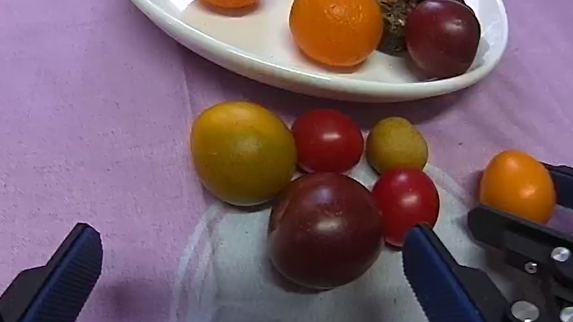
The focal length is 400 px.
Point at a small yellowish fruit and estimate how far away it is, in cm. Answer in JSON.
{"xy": [396, 145], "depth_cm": 15.4}
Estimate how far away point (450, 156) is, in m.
0.178
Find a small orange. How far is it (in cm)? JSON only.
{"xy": [517, 186], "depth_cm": 13.6}
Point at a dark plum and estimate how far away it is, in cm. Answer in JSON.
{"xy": [326, 230], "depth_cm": 11.9}
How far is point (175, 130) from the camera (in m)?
0.172
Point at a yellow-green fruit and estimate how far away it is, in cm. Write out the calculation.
Location: (241, 152)
Edge pixels: (190, 154), (297, 154)
Span in pixels = 297 − 190 = 107 px
Actual span ≈ 3.8 cm
Distance from the camera = focal length × actual span ÷ span in pixels = 400 × 3.8 ÷ 107 = 14.2 cm
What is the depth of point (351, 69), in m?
0.195
